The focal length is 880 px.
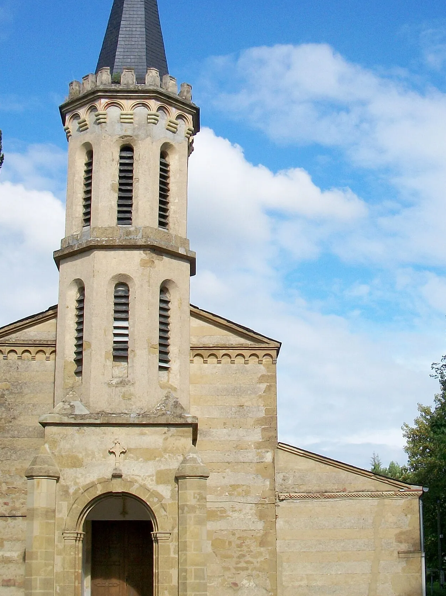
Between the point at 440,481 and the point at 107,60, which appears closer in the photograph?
the point at 107,60

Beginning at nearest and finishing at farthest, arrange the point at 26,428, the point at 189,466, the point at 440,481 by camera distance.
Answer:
the point at 189,466, the point at 26,428, the point at 440,481

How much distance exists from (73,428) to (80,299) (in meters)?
3.89

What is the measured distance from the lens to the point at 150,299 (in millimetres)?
23591

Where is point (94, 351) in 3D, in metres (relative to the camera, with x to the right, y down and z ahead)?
(-3.31, 1.37, 23.07)

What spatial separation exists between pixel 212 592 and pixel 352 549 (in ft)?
13.3

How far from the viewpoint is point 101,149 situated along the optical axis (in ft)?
80.8

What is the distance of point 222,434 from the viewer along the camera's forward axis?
25.4 m

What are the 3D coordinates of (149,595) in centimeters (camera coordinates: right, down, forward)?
(-189, 768, 2340)

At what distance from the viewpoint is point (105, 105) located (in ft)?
81.6

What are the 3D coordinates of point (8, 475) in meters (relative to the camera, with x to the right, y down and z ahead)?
(-5.93, 4.90, 25.07)

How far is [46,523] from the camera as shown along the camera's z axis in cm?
2117

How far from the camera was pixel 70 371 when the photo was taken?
2340 centimetres

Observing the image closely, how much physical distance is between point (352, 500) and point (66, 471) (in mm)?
8301

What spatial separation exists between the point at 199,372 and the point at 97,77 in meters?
9.02

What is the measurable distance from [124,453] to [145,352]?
9.00ft

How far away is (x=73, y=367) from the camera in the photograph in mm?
23439

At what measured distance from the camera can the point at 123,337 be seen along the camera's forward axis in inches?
922

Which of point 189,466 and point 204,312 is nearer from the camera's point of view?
point 189,466

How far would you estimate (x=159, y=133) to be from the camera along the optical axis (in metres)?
25.0

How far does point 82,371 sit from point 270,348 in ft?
19.2

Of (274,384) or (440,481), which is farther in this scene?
(440,481)

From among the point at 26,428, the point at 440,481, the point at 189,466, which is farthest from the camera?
the point at 440,481
